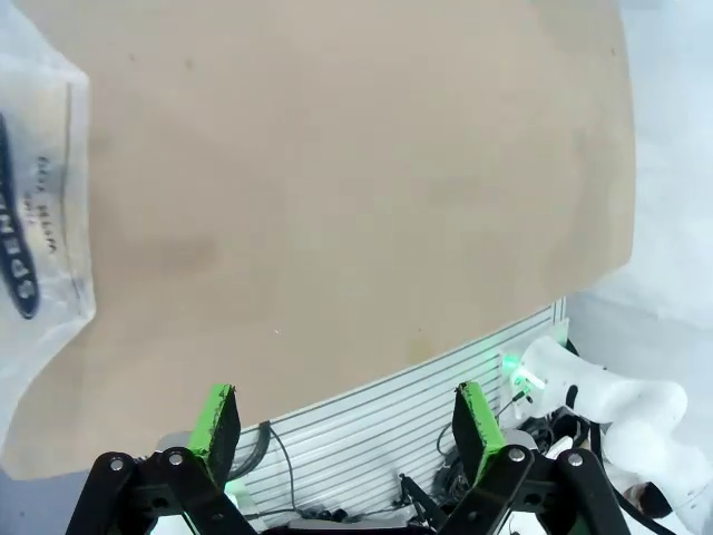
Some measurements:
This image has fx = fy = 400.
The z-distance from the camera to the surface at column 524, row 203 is 56.8 centimetres.
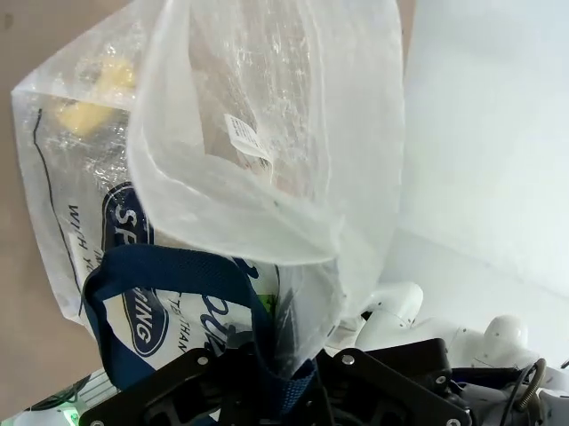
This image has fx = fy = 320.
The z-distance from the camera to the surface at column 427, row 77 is 91.3 centimetres.
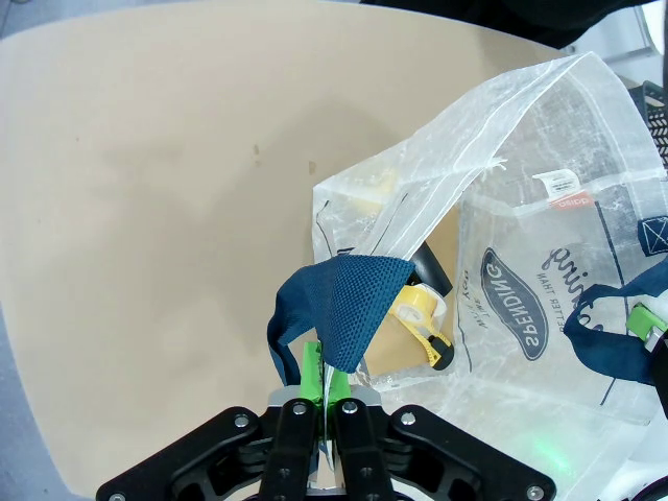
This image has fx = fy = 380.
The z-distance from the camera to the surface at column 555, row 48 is 46.2 centimetres.
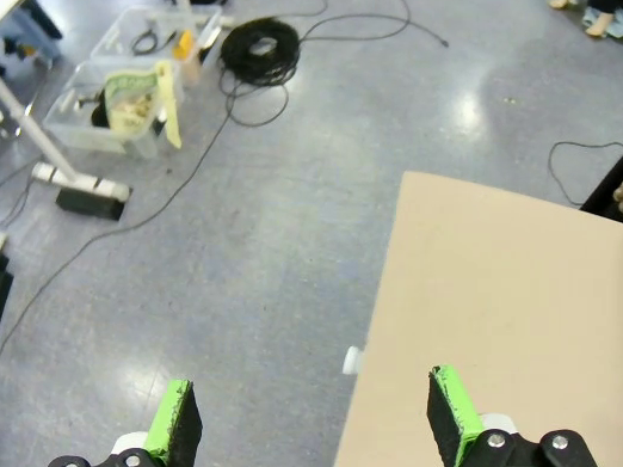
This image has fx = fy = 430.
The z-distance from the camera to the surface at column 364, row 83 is 182.0 centimetres.
